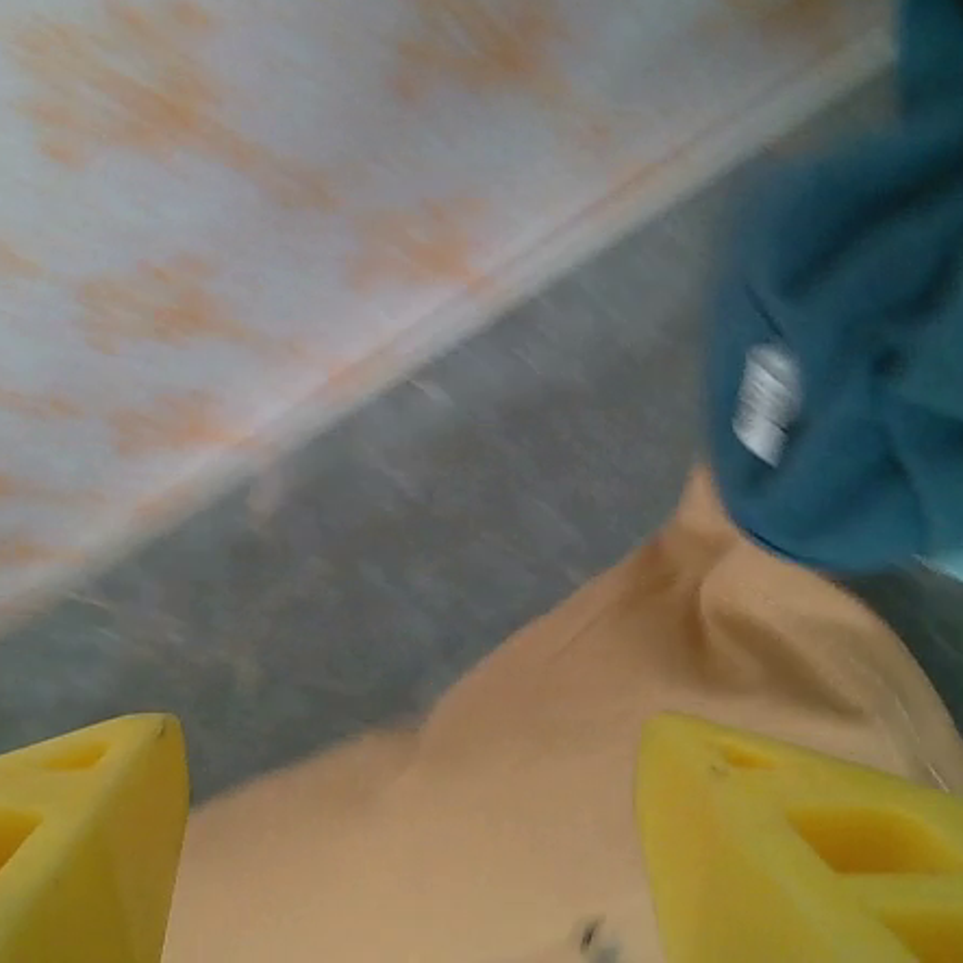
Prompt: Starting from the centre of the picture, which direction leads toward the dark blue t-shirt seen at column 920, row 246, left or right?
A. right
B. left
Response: A. right

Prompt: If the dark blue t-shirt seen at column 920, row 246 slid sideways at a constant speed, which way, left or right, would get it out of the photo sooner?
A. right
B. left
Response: A. right

